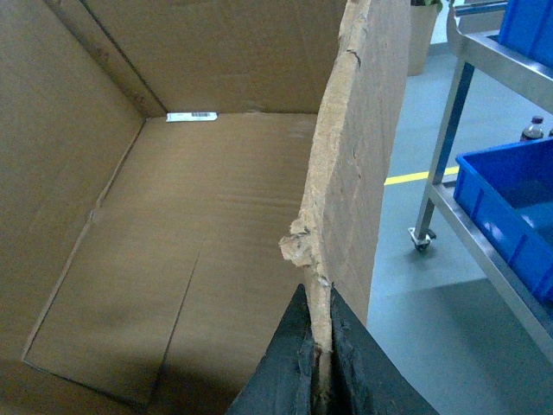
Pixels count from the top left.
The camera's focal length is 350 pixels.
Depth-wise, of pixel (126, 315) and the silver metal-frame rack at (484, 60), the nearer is pixel (126, 315).
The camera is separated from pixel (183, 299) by thirty centimetres.
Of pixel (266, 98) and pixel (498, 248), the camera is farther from pixel (498, 248).
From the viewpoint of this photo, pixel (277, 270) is twenty-nine centimetres away.
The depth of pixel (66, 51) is thirty-three centimetres.
